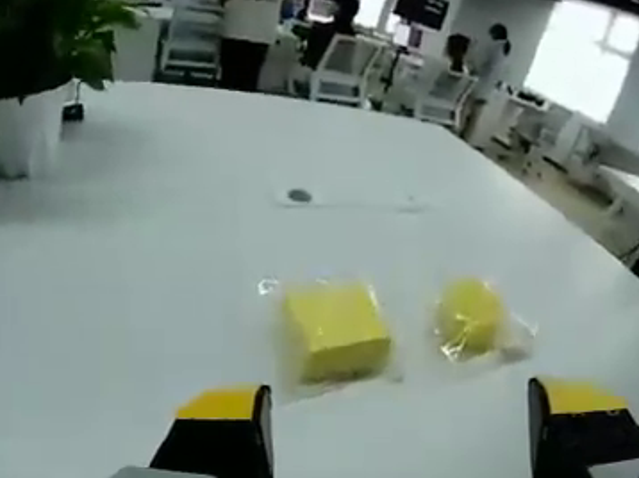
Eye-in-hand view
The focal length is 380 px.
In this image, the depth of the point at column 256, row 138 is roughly 75 cm.
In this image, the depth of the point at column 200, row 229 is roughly 47 cm.
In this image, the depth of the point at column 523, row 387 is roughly 35 cm.
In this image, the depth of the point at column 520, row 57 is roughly 483 cm.
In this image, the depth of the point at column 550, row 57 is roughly 440 cm.
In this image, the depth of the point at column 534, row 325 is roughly 44 cm.
